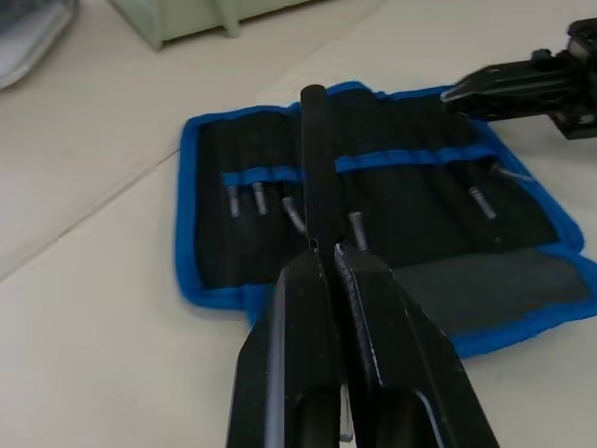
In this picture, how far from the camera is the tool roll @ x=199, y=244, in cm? 22.3 centimeters
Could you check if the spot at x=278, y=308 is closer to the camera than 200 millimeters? yep
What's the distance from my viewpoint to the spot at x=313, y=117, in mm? 136 millimeters
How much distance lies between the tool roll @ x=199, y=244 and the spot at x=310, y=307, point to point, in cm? 16.5 centimeters
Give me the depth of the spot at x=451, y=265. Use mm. 211 millimeters
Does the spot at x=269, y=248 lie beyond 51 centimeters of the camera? nope
